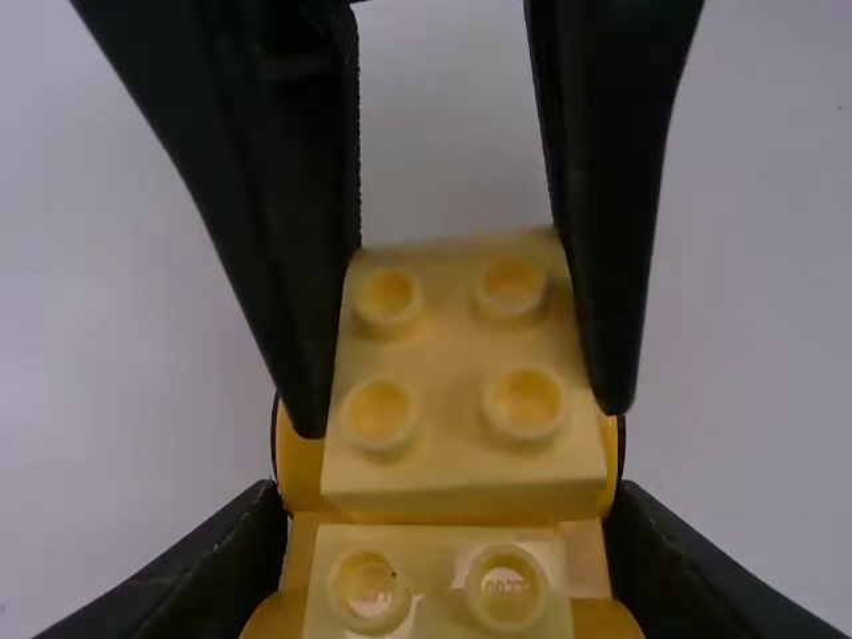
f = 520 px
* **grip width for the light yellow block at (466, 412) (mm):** 33
